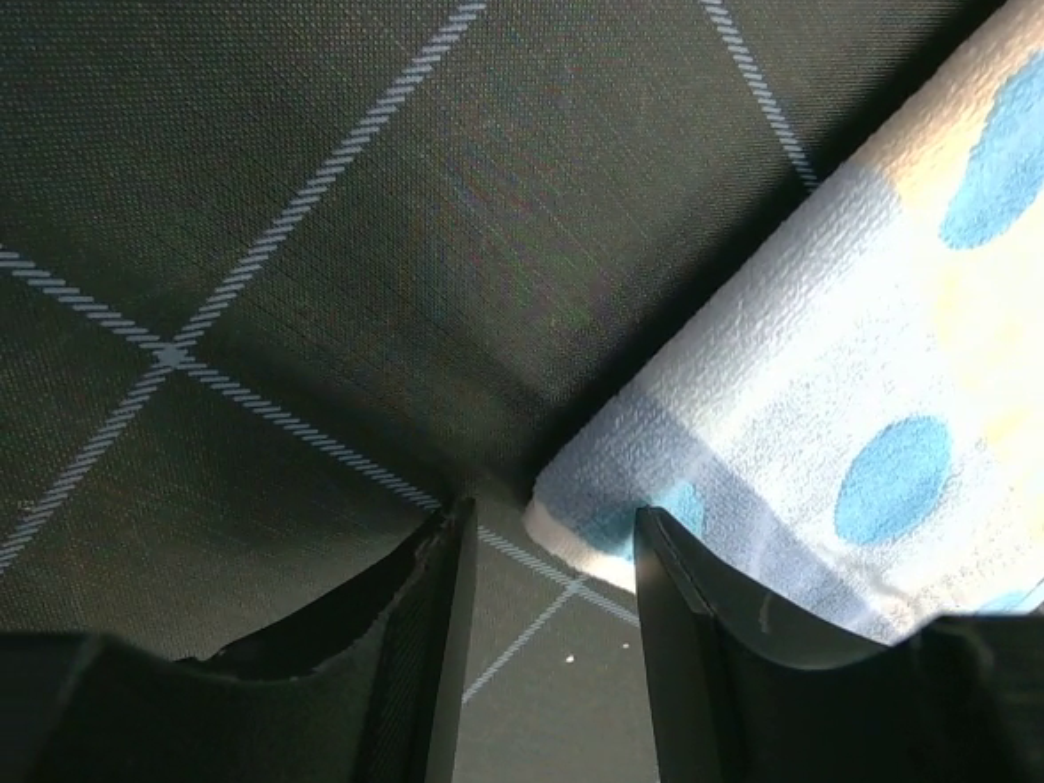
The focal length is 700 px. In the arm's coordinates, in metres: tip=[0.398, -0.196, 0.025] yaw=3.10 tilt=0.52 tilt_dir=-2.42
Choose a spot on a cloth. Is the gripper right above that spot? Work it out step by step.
Cloth: at (890, 423)
Going straight down, the gripper lands at: (544, 496)
Error right in the picture: about 0.099 m
Error up in the picture: about -0.002 m
Picture right, in the arm's axes = (cos(yaw), sin(yaw)) = (cos(3.10), sin(3.10)) = (-0.999, 0.042)
Picture up, in the arm's axes = (-sin(yaw), cos(yaw)) = (-0.042, -0.999)
Move = error right * picture right + error up * picture up = 0.099 * (-0.999, 0.042) + (-0.002) * (-0.042, -0.999) = (-0.099, 0.006) m
Target = tip + move = (0.398, -0.196) + (-0.099, 0.006) = (0.299, -0.190) m
Length of the move = sqrt((-0.099)^2 + 0.006^2) = 0.099 m
Lined up (within 0.02 m)? 0.099 >= 0.02, so no
